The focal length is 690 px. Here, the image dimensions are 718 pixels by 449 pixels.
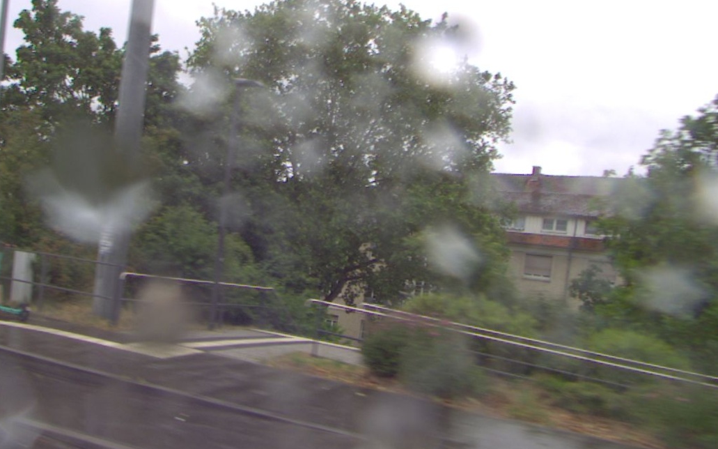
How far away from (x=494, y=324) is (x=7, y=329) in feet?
27.3

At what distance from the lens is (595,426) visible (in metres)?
8.11

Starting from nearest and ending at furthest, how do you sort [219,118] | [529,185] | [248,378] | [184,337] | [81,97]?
[248,378] → [184,337] → [219,118] → [81,97] → [529,185]

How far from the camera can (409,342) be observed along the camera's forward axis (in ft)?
29.0

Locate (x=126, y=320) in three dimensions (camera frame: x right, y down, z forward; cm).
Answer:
(-406, 160, 1149)

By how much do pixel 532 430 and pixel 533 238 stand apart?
4551cm

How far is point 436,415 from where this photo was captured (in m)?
8.28

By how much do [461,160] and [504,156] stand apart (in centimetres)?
555

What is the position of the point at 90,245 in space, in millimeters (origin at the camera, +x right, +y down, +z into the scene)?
(-5606, 401, 13704)

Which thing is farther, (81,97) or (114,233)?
(81,97)

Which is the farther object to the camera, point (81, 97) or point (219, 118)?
point (81, 97)

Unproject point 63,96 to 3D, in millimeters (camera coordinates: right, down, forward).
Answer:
(-10605, -4466, 23596)

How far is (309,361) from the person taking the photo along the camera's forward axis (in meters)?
9.66

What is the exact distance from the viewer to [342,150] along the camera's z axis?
38944mm

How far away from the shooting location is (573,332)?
1429 cm

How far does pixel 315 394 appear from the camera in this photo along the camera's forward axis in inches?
306

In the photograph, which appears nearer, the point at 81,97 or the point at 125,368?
the point at 125,368

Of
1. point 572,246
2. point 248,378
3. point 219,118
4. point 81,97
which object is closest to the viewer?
point 248,378

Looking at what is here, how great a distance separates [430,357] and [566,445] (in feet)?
5.73

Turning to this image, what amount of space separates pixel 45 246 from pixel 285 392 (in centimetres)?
642

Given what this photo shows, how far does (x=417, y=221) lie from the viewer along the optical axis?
30721 millimetres

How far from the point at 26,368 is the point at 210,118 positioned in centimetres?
1445

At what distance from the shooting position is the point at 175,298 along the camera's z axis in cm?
1313
